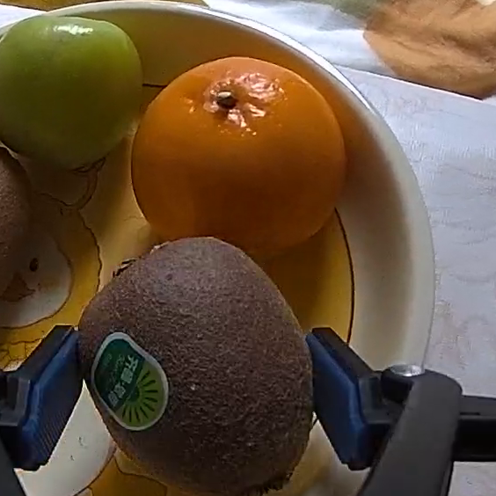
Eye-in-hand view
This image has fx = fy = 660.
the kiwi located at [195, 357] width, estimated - 44mm.
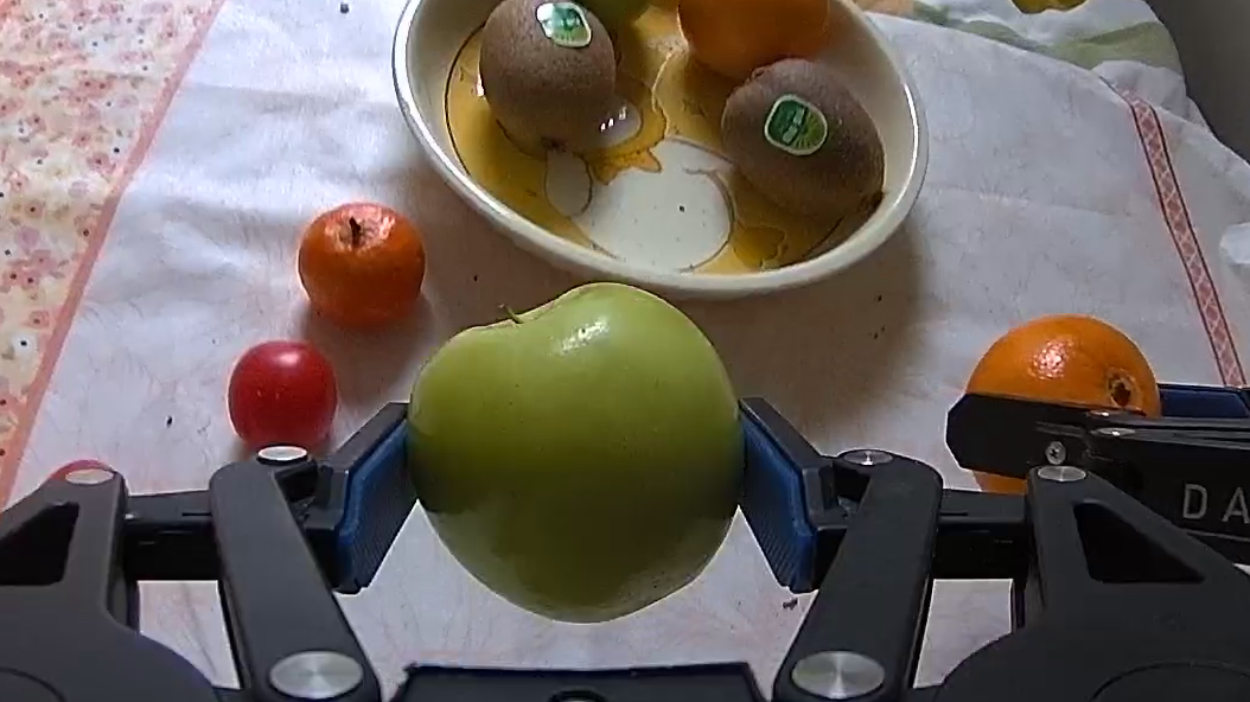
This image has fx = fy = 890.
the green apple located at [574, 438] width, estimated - 48mm.
